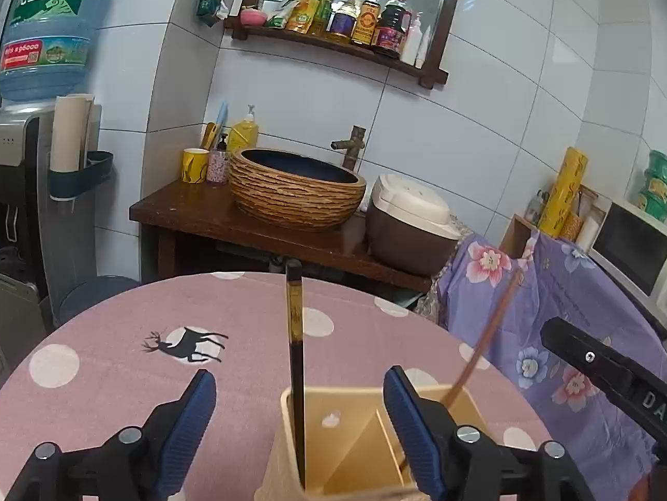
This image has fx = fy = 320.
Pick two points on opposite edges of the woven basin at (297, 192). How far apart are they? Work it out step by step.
Real span ≈ 34.6 cm
Edges: (227, 177), (359, 205)
Span in pixels = √((359 - 227)² + (205 - 177)²) = 135 px
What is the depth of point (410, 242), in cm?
68.2
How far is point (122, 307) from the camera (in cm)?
40.4
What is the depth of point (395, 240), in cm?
69.6
